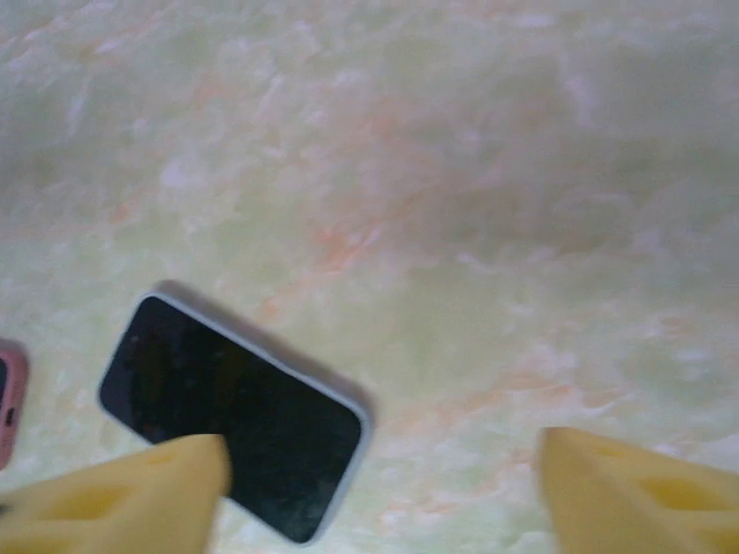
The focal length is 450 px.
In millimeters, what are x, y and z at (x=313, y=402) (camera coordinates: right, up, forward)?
(-29, -61, 221)

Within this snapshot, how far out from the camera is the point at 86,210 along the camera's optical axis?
286 millimetres

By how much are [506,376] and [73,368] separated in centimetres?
25.1

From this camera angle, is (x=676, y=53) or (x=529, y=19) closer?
(x=676, y=53)

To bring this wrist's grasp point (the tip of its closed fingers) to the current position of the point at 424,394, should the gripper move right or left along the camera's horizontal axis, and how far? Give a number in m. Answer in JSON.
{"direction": "right", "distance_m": 0.023}

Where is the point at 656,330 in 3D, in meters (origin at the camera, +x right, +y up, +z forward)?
(0.124, -0.023, 0.195)

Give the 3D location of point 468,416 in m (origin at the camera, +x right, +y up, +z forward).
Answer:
(0.044, -0.064, 0.209)

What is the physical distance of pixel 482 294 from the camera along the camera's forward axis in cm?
21.6

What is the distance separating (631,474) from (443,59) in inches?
8.90

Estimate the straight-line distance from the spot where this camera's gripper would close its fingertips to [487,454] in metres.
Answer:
0.13

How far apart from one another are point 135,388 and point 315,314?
110 mm

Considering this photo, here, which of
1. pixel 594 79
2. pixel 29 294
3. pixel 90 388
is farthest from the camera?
pixel 29 294

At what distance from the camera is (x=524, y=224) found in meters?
0.22

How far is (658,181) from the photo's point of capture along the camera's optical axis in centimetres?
20.4

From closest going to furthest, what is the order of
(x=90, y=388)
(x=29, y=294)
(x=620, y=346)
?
(x=620, y=346), (x=90, y=388), (x=29, y=294)

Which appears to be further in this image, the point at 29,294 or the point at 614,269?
the point at 29,294

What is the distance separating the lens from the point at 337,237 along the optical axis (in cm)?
24.0

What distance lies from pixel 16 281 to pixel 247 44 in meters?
0.21

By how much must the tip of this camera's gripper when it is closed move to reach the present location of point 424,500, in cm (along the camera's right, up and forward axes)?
(2.2, -6.7, 11.5)

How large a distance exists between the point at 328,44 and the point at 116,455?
26.6 centimetres

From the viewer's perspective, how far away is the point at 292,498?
0.22 meters

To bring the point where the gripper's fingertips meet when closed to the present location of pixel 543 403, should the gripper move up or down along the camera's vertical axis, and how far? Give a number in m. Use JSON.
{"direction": "down", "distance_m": 0.020}

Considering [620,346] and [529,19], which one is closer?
[620,346]

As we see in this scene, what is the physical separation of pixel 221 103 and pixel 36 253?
15.7cm

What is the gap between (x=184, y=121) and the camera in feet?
0.91

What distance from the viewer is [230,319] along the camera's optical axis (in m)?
0.25

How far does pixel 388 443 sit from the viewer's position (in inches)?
8.52
